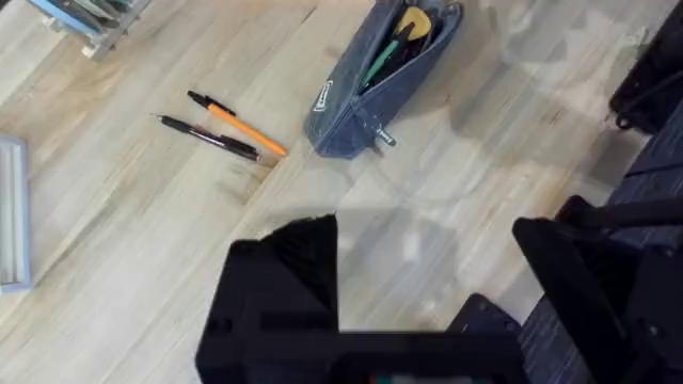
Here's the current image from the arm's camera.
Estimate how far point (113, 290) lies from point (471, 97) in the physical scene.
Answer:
50 centimetres
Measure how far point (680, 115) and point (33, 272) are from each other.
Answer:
174 centimetres
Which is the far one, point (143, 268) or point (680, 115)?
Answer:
point (680, 115)
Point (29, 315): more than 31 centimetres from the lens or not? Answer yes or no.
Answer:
yes
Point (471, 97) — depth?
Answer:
50 centimetres
